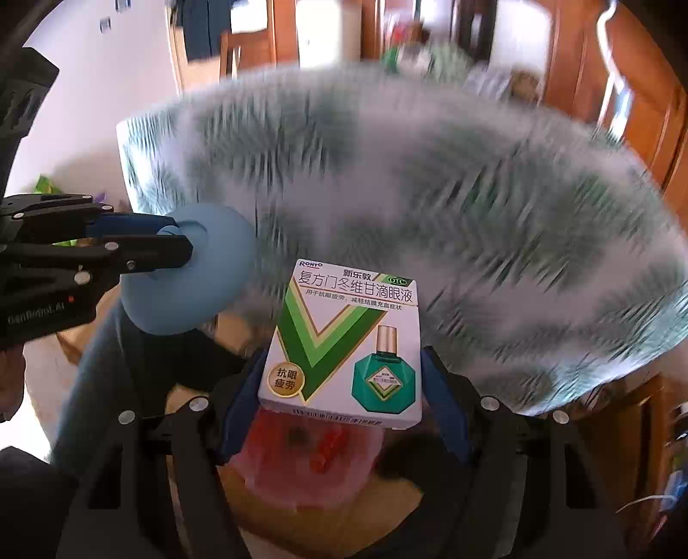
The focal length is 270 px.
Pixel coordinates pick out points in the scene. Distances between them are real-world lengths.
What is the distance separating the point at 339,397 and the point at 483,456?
0.191 feet

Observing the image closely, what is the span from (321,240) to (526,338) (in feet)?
0.758

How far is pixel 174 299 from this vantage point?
115mm

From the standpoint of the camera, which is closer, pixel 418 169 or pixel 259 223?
pixel 418 169

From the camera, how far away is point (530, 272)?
0.167 meters

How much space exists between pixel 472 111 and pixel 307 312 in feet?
0.497

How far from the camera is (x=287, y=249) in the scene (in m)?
0.288

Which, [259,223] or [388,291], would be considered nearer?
[388,291]

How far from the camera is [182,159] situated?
24.4cm

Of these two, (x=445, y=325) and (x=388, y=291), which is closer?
(x=388, y=291)

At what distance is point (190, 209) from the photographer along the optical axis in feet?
0.476

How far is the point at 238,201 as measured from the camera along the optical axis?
0.858 feet

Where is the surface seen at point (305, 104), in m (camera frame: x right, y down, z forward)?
(-0.025, -0.130, 0.157)

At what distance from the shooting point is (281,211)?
24.5 cm

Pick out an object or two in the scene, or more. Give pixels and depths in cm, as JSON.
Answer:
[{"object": "lid", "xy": [189, 284], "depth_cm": 11.9}, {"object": "pink bag-lined bin", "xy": [309, 464], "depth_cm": 54.7}, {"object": "box", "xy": [344, 347], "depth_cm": 10.9}]

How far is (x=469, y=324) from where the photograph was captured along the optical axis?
0.244m

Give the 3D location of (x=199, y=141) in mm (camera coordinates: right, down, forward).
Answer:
(-143, -147, 213)

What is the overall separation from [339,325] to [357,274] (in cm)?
3.2
